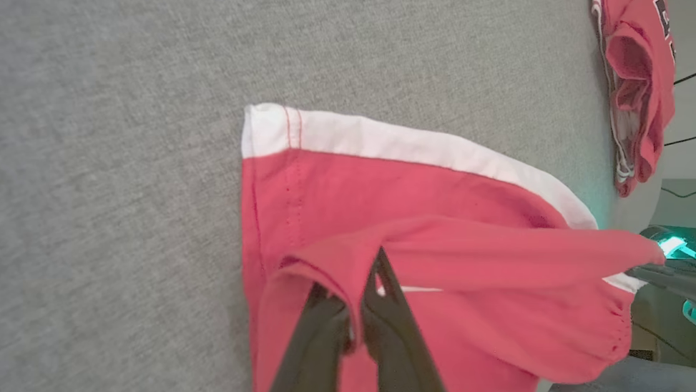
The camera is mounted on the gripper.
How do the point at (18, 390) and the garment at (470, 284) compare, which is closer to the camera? Looks like the point at (18, 390).
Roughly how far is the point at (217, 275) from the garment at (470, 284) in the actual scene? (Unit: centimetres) Roughly 11.2 cm.
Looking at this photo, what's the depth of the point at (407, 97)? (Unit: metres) I'd say 0.175 m.
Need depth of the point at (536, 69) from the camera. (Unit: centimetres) 24.6 cm.
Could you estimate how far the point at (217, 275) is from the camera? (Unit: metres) I'd say 0.124 m.
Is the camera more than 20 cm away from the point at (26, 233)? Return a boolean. False
